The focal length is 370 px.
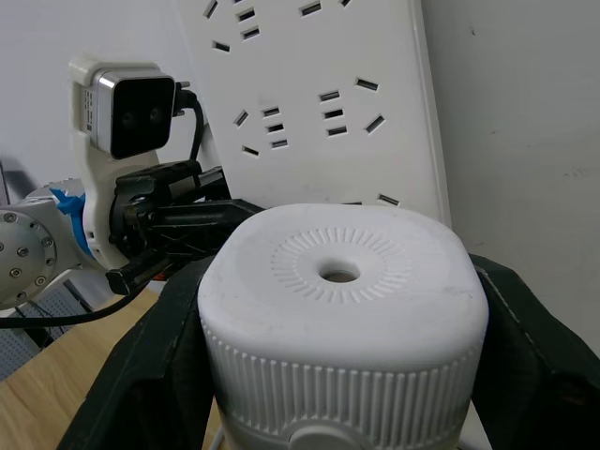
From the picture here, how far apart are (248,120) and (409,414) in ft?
0.354

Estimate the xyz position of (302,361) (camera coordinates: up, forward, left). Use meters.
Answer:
(-0.021, 0.058, -0.001)

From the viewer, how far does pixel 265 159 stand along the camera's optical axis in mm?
139

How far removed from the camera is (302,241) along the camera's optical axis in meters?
0.087

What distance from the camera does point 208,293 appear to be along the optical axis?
0.069 meters

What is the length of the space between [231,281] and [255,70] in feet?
0.272

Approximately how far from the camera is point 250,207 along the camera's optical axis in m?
0.144

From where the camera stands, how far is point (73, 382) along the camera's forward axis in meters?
0.474

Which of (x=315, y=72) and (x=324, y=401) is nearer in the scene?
(x=324, y=401)

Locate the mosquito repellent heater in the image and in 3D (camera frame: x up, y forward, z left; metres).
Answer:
(341,328), at (-0.017, 0.060, -0.007)

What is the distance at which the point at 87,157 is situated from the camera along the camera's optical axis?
173 millimetres

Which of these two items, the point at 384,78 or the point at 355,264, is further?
the point at 384,78

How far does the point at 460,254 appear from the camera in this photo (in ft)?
0.257

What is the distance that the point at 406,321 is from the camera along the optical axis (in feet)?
0.204

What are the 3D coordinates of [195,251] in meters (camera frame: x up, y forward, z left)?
(-0.011, 0.164, 0.046)

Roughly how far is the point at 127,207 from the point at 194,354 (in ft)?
0.425

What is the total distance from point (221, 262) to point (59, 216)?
0.183m

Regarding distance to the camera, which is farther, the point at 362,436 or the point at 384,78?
the point at 384,78
